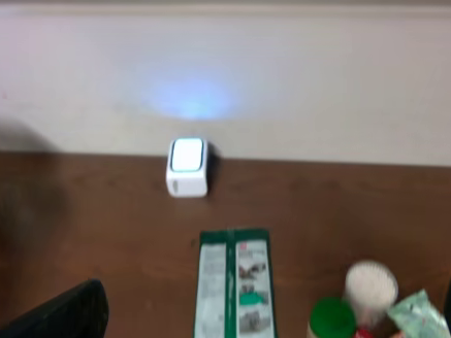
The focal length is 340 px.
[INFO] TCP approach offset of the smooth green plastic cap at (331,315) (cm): 29.3
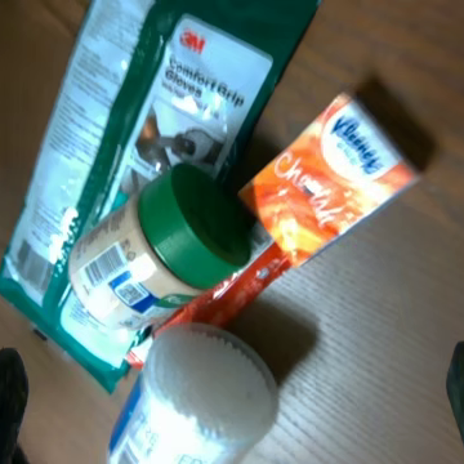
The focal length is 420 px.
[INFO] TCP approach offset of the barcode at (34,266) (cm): 20.8
